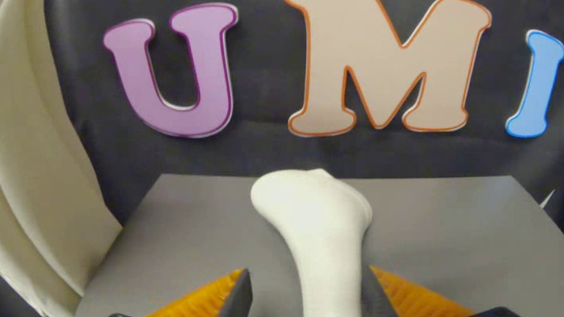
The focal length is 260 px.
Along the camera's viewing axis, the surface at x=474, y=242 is 206 mm out.
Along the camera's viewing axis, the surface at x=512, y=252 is 176 mm out.
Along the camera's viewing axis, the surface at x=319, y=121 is 414 mm out.
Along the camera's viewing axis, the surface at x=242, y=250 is 232 mm out.
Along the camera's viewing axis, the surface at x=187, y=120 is 433 mm out.
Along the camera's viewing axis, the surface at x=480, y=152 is 416 mm out.
